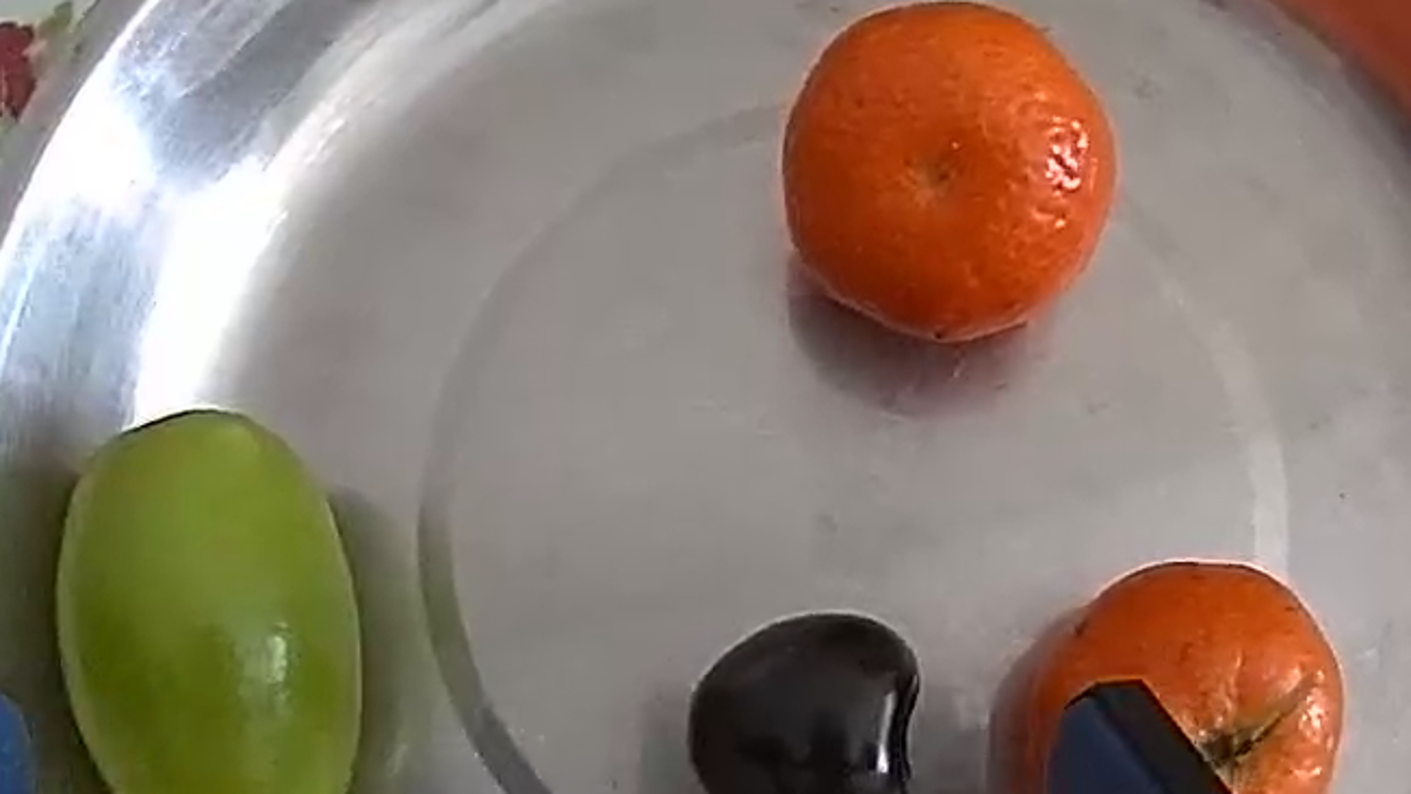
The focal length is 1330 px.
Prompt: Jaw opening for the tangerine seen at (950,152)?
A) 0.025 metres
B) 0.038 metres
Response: B

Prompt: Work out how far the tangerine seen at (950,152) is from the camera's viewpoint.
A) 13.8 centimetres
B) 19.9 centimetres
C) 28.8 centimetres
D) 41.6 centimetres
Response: A

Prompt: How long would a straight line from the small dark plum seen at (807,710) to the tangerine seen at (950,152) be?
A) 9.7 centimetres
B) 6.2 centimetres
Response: B

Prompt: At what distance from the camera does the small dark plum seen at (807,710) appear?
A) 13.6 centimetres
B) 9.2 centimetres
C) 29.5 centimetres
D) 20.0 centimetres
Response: A

